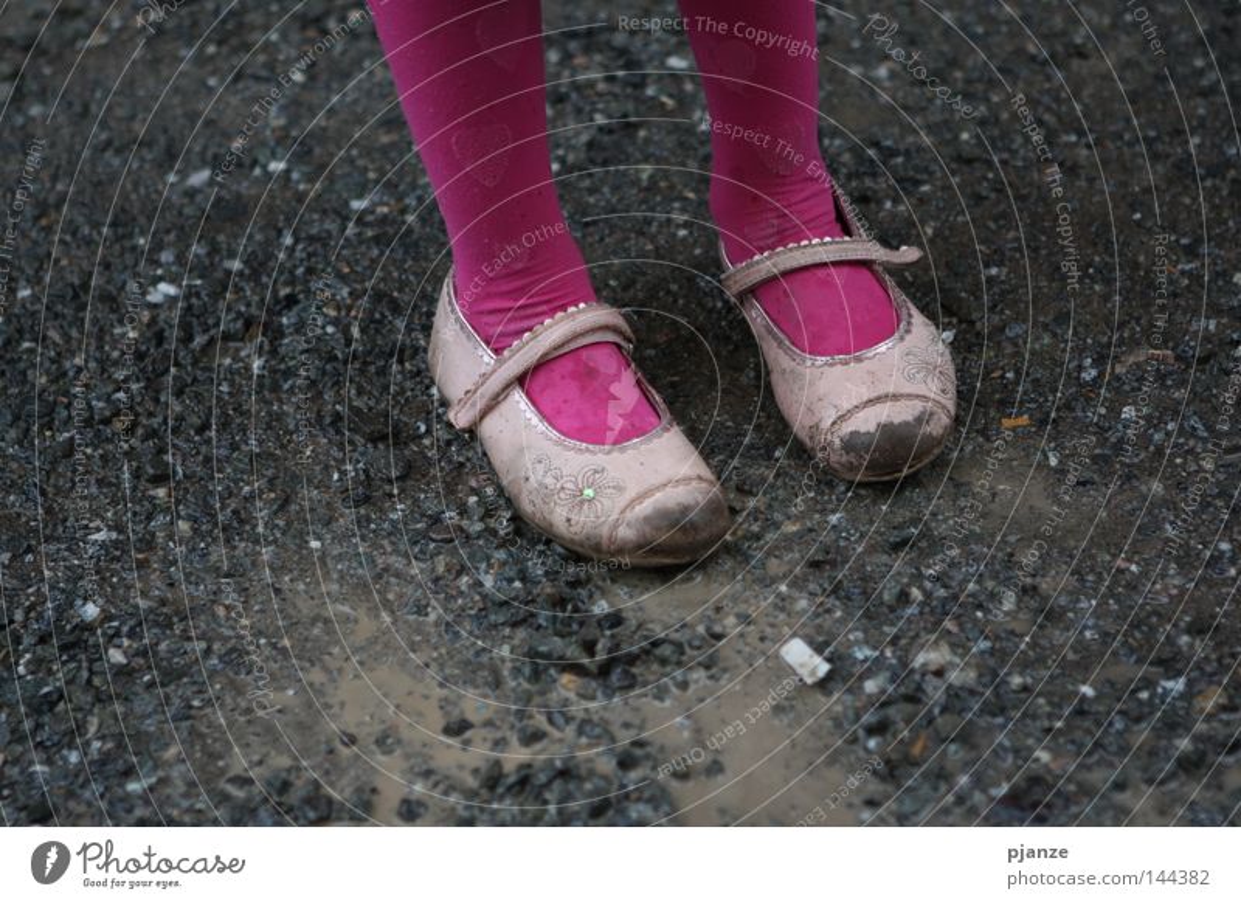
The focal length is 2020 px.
I'd like to know the distance between the embroidered flower on shoe seen at (576, 492) and the shoe strap seen at (812, 259).
A: 14.7 cm
B: 8.0 cm
A
What is the depth value of the shoe strap seen at (812, 259)?
A: 259.1 cm
B: 86.0 cm
C: 149.3 cm
D: 49.6 cm
B
What depth would a depth sensor at the camera report for the scuffed shoe tip seen at (672, 523)?
A: 171.9 cm
B: 37.1 cm
C: 369.9 cm
D: 79.9 cm
D
Is it more than 200 cm from the camera to the embroidered flower on shoe seen at (576, 492)?
A: Yes
B: No
B
In this image, which is closer: point (593, 53) or point (1009, 397)?
A: point (593, 53)
B: point (1009, 397)
B
